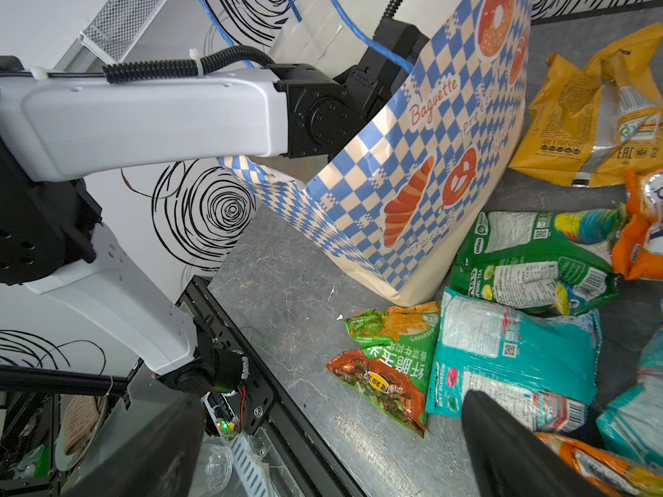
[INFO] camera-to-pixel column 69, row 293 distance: 25 centimeters.
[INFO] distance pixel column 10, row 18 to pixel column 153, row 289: 44 centimeters.
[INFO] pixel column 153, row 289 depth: 32 centimeters.
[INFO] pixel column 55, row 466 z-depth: 67 centimeters.
